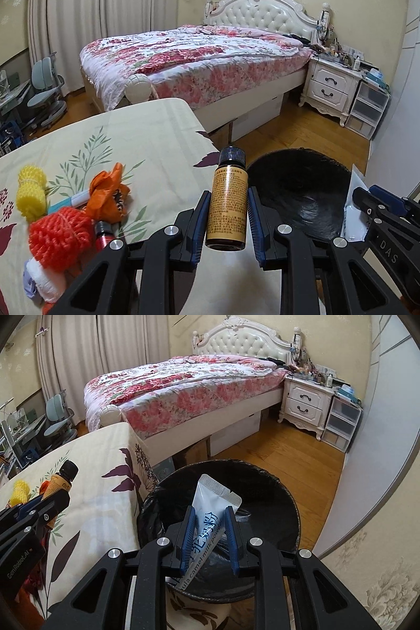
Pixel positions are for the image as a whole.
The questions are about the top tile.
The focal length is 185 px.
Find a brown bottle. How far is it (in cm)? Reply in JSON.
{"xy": [226, 202], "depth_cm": 10.2}
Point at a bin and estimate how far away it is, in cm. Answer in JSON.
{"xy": [298, 197], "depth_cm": 40.6}
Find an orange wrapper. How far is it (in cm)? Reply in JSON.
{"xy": [109, 197], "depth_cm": 15.4}
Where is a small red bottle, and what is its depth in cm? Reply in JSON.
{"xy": [104, 237], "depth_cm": 12.8}
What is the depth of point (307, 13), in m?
1.523
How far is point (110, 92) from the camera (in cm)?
53.0
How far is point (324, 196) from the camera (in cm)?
37.6
